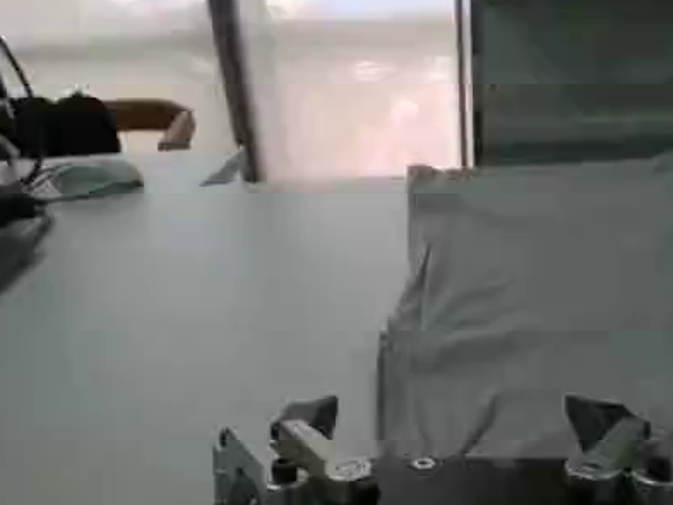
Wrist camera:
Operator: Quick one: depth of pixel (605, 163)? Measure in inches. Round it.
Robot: approx. 24 inches
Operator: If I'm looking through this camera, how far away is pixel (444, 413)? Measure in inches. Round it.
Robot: approx. 11 inches
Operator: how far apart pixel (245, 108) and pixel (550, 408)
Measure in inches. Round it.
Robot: approx. 67 inches
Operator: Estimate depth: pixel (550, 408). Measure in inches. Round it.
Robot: approx. 10 inches
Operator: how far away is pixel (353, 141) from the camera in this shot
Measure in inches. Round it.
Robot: approx. 71 inches
